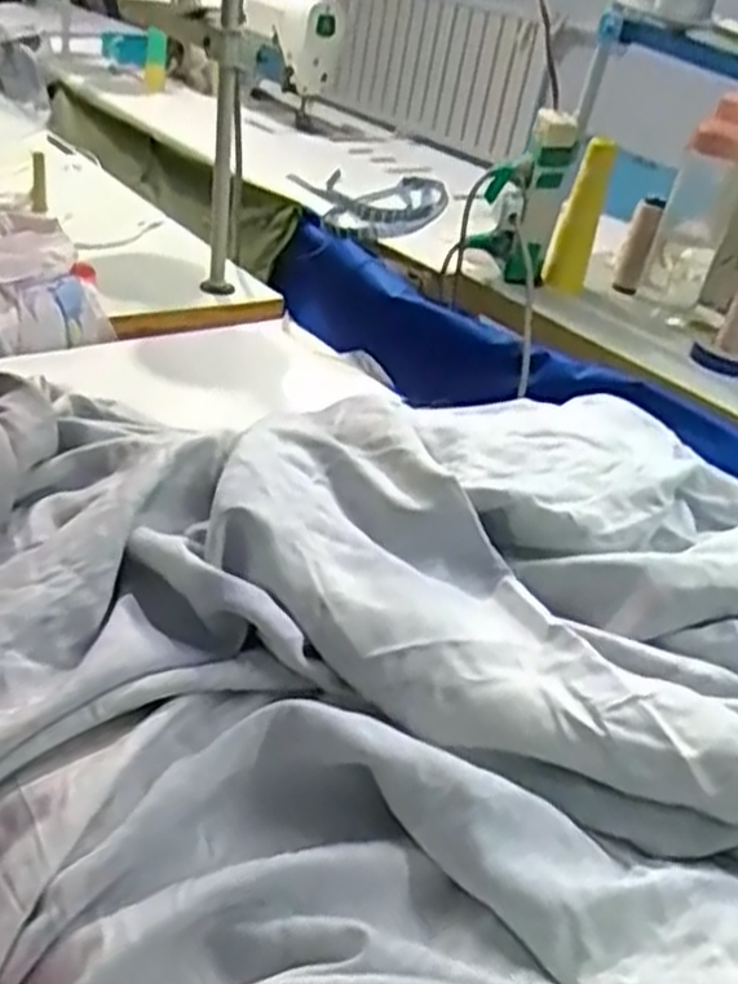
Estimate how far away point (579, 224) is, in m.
1.080
